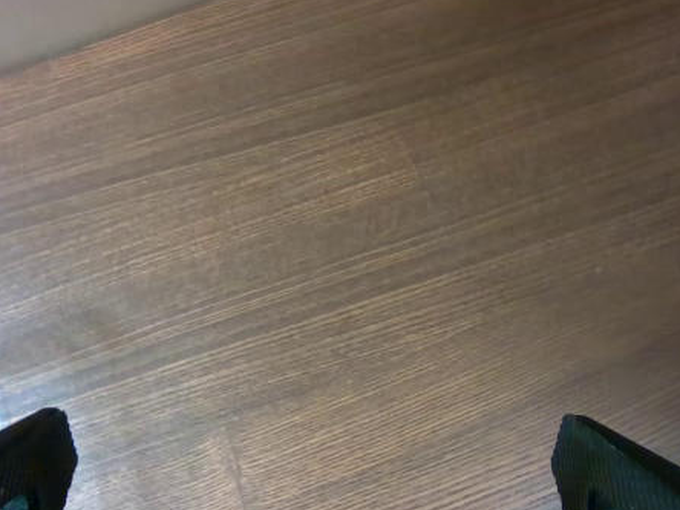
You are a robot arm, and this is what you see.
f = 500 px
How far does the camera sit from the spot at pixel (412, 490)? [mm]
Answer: approximately 279 millimeters
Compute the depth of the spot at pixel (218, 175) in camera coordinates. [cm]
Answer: approximately 32.8 centimeters
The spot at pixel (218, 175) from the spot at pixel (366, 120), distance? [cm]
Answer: approximately 10.8 centimeters
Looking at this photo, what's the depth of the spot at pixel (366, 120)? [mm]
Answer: approximately 342 millimeters
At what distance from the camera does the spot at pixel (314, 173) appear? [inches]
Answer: approximately 13.0 inches
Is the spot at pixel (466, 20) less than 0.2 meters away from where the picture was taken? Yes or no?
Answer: no
